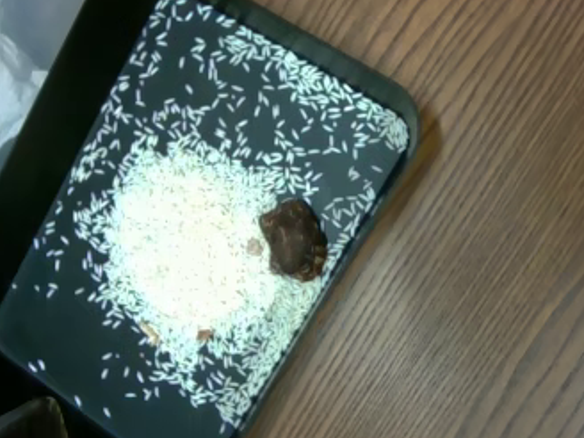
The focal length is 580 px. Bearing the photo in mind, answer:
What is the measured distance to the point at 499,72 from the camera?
0.950 feet

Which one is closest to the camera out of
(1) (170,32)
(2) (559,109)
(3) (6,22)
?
(2) (559,109)

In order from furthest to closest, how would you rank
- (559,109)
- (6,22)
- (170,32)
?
(170,32), (6,22), (559,109)

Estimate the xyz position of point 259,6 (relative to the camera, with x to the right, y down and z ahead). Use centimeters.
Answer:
(-1.7, -11.3, 30.8)

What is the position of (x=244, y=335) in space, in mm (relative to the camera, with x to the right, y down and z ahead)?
(-26, 66, 331)

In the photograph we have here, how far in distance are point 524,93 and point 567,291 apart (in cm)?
10.4

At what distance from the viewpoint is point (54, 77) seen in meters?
0.317

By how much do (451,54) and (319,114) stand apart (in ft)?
0.251

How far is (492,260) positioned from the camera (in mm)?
295

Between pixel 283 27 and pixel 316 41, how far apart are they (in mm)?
21

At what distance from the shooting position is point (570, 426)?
0.941 ft

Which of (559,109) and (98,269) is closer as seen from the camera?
(559,109)

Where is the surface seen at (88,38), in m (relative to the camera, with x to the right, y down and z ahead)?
(-0.109, -0.097, 0.320)

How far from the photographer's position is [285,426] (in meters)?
0.330

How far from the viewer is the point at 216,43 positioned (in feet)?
1.081

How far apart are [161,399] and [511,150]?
0.244 m

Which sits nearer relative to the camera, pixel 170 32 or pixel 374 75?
pixel 374 75

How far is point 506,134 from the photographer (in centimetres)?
29.0

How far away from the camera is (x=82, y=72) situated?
0.328 m

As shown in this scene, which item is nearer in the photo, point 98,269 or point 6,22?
point 6,22

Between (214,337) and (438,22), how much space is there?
0.699ft

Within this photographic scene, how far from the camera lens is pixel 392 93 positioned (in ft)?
0.959

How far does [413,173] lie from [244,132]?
0.097m
